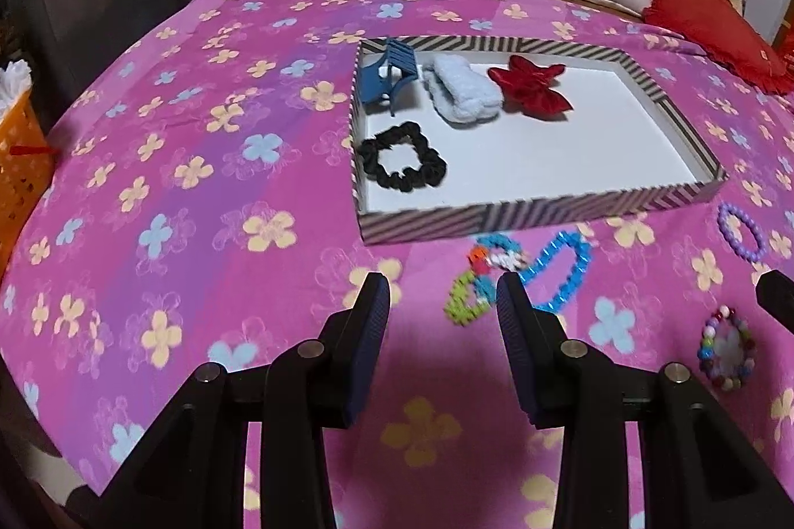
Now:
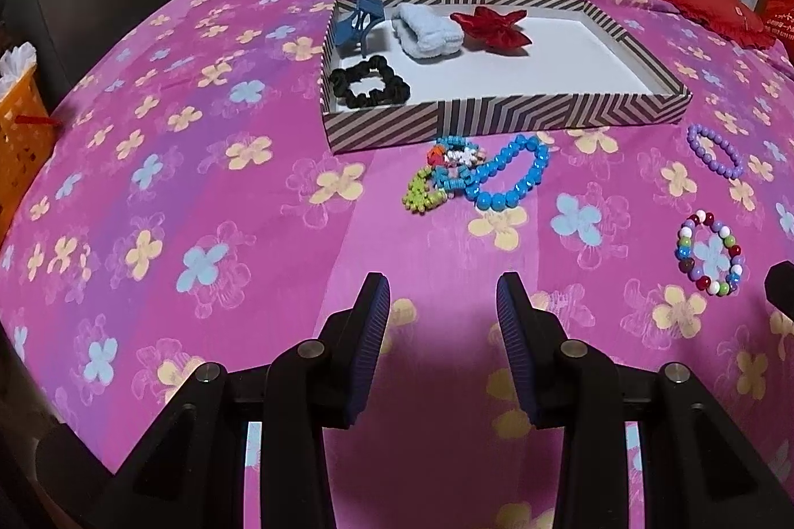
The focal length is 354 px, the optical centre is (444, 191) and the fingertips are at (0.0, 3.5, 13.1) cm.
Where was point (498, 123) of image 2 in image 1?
[542, 218]
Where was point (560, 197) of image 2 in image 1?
[598, 301]
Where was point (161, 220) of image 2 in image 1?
[177, 303]
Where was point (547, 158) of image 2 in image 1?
[588, 257]
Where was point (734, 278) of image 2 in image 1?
[746, 373]
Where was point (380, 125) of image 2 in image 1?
[420, 224]
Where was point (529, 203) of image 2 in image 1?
[569, 310]
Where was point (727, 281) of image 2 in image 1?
[739, 376]
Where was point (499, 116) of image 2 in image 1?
[544, 213]
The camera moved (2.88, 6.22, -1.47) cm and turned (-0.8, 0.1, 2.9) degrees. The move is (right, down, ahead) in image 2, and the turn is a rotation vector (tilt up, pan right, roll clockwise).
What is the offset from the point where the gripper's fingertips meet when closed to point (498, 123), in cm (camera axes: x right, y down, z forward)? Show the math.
Same point in image 1: (542, 218)
Lens distortion: small
Corrected for the turn = (542, 218) rotated by (0.8, -0.1, -2.9) degrees = (542, 208)
Shift in y = 208 - 123 = 85 px
Pixels from centre = 208 - 191 = 17 px
Depth = (focal length * move down - pixels from centre * move ahead) / shift = (354 * 6.22 - 17 * (-1.47)) / 85 = (2201.88 - (-24.99)) / 85 = 2226.87 / 85 = 26.2 cm
Right of the camera = (x - centre x) * depth / focal length = (498 - 444) * 26.2 / 354 = 4.0 cm
Down from the camera = (y - centre y) * depth / focal length = (123 - 191) * 26.2 / 354 = -5.0 cm
From the fingertips = (right, down, depth) - fingertips = (4.0, -5.0, 26.2) - (0.0, 3.5, 13.1) = (4.0, -8.5, 13.1) cm
Is that point where the fingertips would close? no
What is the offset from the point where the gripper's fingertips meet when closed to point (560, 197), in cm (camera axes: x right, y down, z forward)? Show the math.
Same point in image 1: (598, 301)
Lens distortion: too large to triangulate
Estimated depth ~ 22.9 cm
Right of the camera ~ 7.8 cm
Down from the camera ~ 0.4 cm
From the fingertips = (right, down, depth) - fingertips = (7.8, 0.4, 22.9) - (0.0, 3.5, 13.1) = (7.8, -3.1, 9.8) cm
Is that point where the fingertips would close? no
